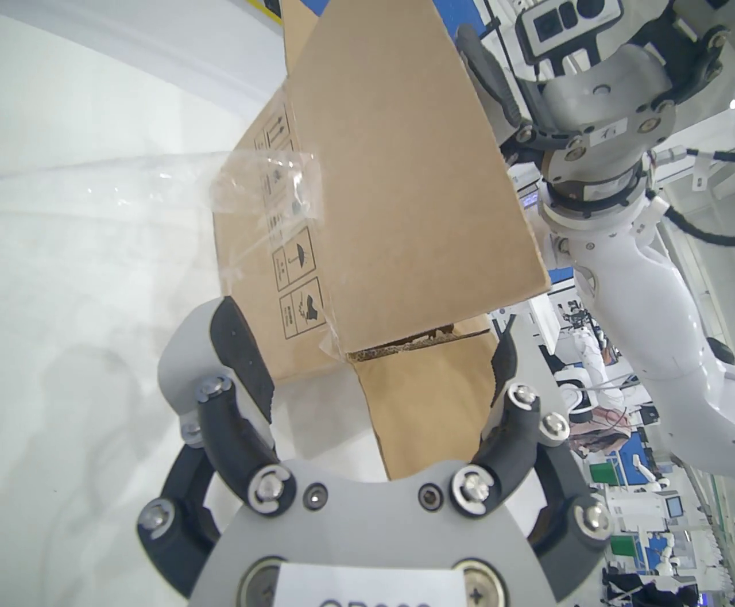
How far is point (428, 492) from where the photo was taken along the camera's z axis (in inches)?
2.28

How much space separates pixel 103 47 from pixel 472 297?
1461mm

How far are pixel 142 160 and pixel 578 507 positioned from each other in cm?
39.7

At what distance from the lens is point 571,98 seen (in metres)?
0.138

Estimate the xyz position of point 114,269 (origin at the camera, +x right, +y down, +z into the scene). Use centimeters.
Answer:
(-22.1, -2.9, 22.1)

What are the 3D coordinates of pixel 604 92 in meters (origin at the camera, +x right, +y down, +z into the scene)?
(0.121, -0.111, 0.132)

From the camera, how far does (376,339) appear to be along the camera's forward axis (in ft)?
0.505

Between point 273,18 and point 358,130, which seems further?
point 273,18

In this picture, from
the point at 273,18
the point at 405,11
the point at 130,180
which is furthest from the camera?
the point at 273,18

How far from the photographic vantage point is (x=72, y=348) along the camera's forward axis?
0.186 m

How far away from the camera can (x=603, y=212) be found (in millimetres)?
199

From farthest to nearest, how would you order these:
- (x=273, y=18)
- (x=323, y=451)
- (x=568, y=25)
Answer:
1. (x=273, y=18)
2. (x=323, y=451)
3. (x=568, y=25)

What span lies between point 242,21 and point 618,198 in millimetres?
2134

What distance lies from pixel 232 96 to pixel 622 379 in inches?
97.01

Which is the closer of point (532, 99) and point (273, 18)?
point (532, 99)

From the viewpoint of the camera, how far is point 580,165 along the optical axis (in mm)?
163

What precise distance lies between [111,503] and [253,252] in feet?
0.695

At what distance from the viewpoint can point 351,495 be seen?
0.055m

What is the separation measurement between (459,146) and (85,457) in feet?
0.985

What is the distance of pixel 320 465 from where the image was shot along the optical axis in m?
0.309

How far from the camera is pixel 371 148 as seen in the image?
0.157 m

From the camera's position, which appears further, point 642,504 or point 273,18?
point 642,504

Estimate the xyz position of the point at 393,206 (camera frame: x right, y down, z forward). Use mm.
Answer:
(10, -52, 147)
